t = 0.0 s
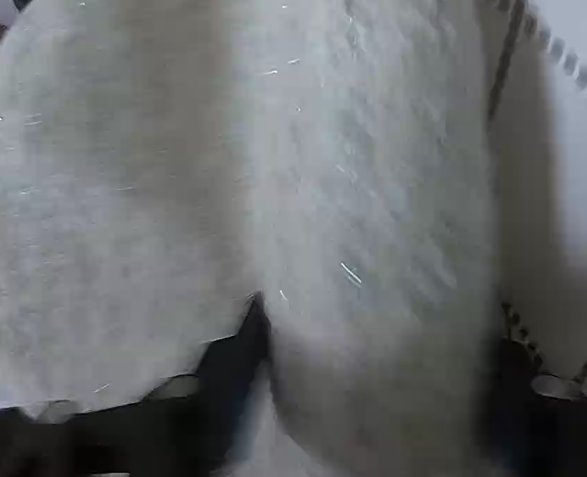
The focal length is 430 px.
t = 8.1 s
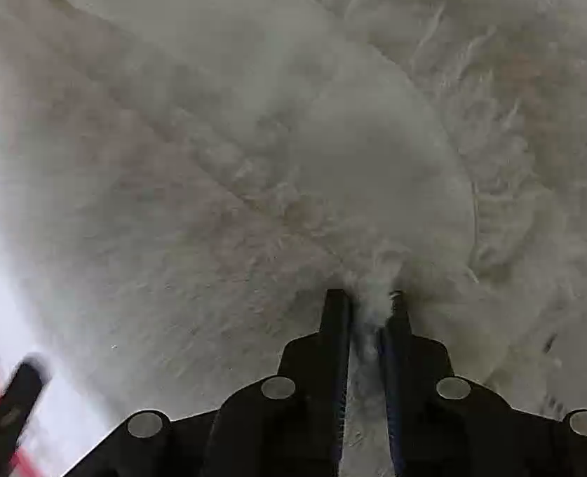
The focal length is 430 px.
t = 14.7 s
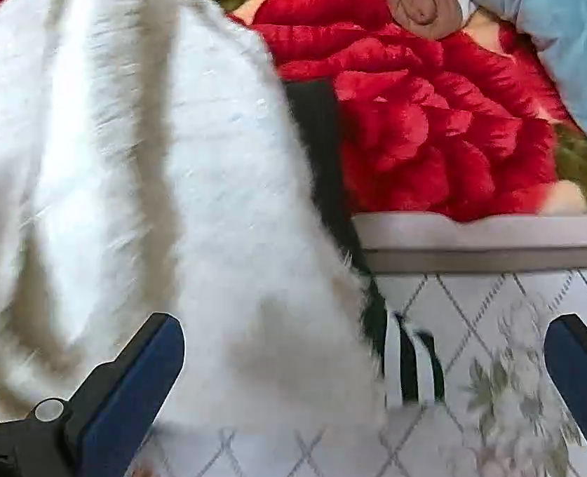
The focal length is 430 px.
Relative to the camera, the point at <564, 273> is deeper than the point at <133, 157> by 0.172 m.
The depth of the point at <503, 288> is 0.349 m.
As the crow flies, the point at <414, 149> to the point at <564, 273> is 0.189 m.
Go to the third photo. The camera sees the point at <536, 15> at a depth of 0.430 m.
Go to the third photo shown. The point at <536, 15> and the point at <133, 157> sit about 0.511 m from each other.
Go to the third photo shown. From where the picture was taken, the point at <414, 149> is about 0.401 m away.
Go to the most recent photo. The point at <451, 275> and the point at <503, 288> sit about 0.051 m from each other.
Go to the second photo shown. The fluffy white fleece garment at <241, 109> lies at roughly 0.120 m from the camera.
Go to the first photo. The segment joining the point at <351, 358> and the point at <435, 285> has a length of 0.022 m.
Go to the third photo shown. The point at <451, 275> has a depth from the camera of 0.357 m.
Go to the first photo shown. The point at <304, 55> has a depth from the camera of 0.083 m.
